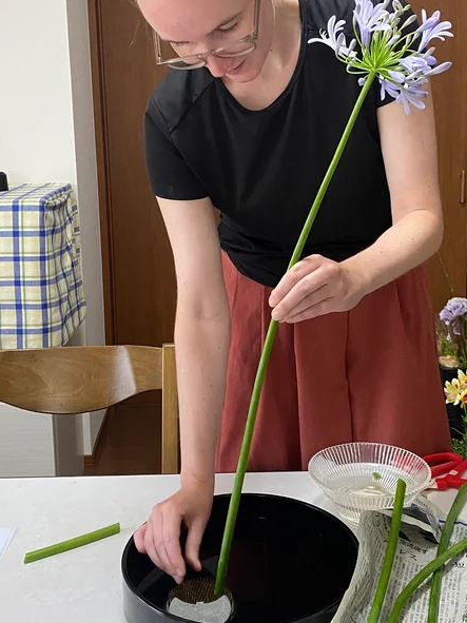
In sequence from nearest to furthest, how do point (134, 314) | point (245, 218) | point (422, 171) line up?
1. point (422, 171)
2. point (245, 218)
3. point (134, 314)

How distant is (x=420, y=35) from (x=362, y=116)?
1.15ft

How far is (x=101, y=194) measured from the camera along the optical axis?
3.24m

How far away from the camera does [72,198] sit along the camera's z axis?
106 inches

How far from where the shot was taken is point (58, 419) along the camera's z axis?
246 centimetres

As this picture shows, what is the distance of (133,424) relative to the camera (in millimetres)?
3303

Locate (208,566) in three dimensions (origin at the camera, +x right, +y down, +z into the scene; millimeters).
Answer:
(-27, 273, 879)

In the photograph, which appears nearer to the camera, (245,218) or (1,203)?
(245,218)

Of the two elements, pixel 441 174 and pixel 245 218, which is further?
pixel 441 174

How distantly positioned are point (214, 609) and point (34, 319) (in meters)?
1.65

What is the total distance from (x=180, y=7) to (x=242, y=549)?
0.60m

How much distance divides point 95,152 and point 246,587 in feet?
8.44

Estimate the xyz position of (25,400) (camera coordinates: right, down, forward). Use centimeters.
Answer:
(-37, 16, 143)

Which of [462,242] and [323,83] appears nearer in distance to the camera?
[323,83]

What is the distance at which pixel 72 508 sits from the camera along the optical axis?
1.07 metres

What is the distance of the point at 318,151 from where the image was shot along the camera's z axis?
3.66 ft

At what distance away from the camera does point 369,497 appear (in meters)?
0.93

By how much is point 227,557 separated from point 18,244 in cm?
166

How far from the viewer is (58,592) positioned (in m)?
0.89

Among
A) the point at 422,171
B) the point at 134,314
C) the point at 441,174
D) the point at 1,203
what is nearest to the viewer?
the point at 422,171

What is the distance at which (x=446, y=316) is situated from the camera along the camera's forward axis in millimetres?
2573

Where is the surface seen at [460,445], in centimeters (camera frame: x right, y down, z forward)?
(64, 37, 228)

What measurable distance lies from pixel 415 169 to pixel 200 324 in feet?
1.19
